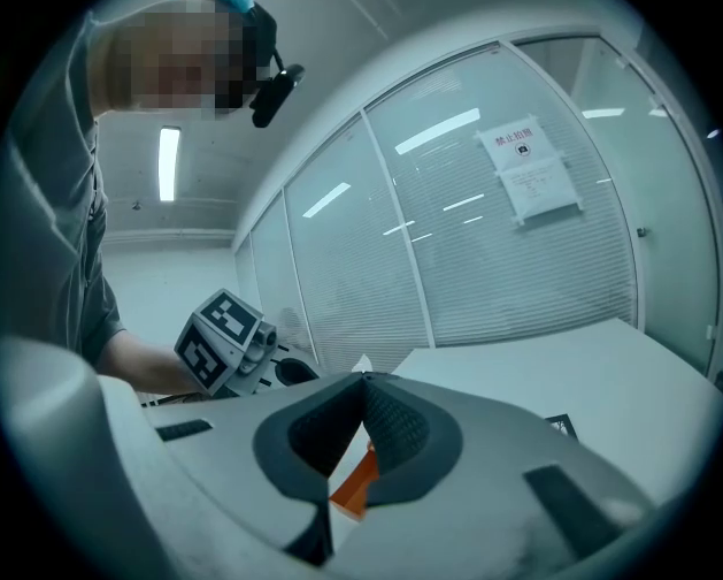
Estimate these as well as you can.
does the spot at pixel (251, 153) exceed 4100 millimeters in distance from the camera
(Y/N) N
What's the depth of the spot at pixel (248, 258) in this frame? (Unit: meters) It's 2.365 meters away.
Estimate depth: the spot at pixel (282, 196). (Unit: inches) I'd estimate 62.1 inches.
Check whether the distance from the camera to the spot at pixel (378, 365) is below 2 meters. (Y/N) Y
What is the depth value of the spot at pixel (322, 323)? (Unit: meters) Roughly 1.409 meters from the viewpoint.
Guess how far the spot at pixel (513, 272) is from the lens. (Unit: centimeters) Close to 61.0 centimeters.
